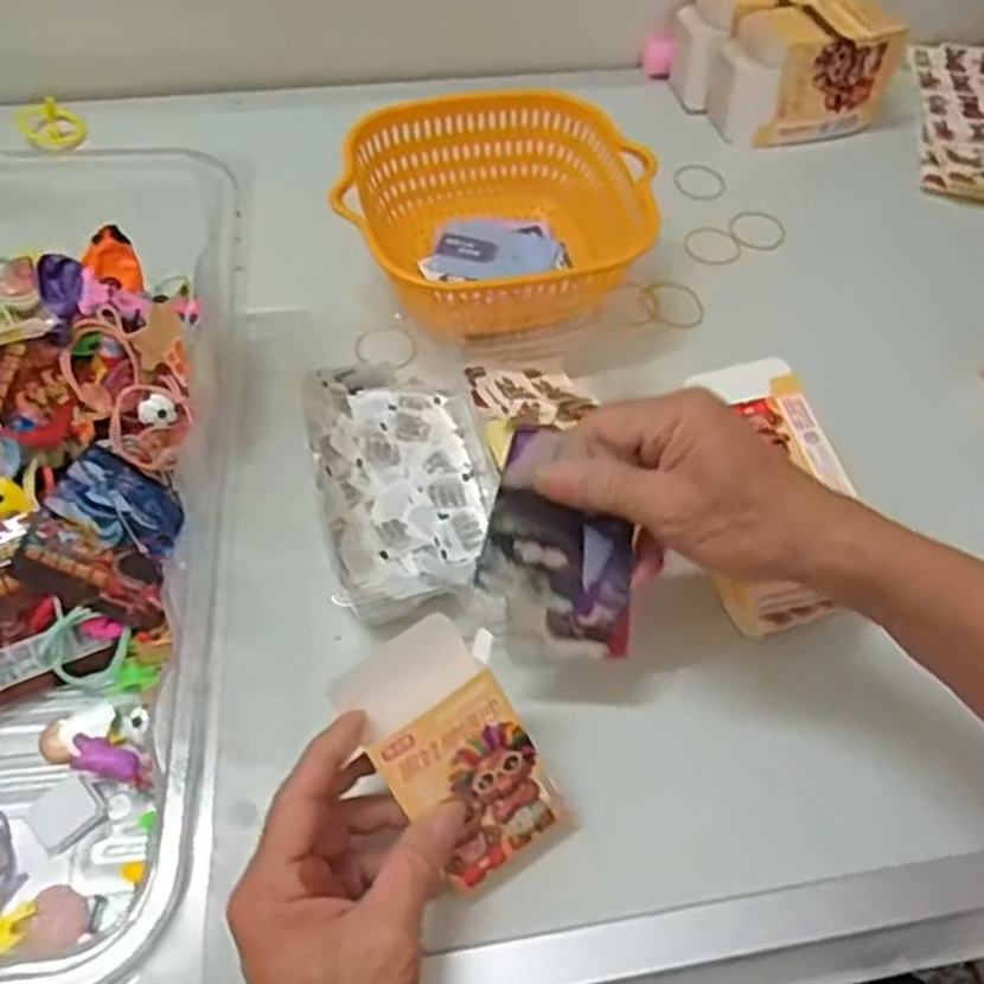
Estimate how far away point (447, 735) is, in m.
0.389
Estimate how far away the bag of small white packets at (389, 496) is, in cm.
53.0
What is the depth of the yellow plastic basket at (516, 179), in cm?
61.5
